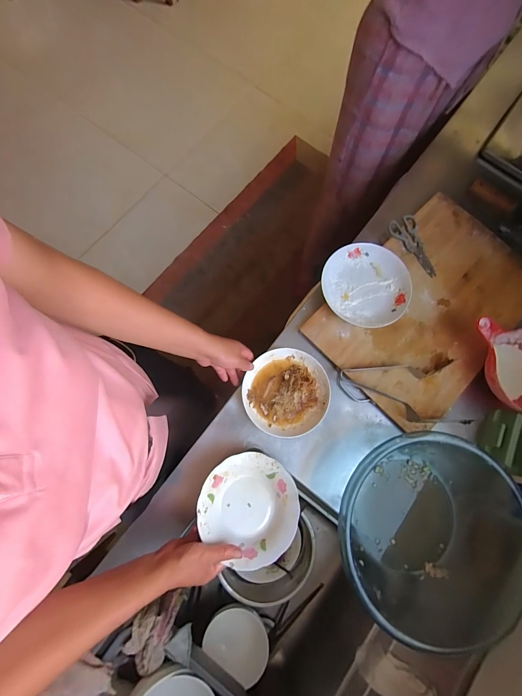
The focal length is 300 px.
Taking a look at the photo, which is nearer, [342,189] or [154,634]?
[154,634]

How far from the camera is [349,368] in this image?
0.611 m

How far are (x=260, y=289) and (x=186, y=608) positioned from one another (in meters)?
1.187

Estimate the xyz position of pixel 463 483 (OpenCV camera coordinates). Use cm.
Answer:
(38.5, 25.7, 56.4)

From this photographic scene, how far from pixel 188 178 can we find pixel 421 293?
70.33 inches

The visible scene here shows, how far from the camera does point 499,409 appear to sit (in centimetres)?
61.4

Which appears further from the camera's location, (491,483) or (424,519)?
(424,519)

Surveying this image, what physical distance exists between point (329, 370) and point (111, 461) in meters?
0.432

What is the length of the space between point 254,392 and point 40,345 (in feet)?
1.361

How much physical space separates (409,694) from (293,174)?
1882mm

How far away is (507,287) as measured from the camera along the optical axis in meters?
0.665

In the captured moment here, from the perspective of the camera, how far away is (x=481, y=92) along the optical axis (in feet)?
3.398

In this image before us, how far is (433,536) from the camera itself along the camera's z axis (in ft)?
1.929

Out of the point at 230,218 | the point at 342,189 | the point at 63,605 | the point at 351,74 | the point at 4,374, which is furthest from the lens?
the point at 230,218

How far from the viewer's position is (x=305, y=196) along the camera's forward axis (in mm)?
1526

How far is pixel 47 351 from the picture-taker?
22.8 cm

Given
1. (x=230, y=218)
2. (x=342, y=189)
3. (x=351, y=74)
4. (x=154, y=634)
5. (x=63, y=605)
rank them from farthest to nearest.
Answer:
(x=230, y=218) → (x=342, y=189) → (x=351, y=74) → (x=154, y=634) → (x=63, y=605)

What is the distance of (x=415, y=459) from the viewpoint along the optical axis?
0.594 meters

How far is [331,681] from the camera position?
2.019ft

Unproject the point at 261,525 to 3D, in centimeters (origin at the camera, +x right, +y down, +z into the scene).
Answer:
(0.1, 31.4, 52.7)

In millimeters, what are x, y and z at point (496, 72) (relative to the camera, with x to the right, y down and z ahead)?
(801, -935, 1010)

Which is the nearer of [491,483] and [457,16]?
[491,483]

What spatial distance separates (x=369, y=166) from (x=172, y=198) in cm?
108.7
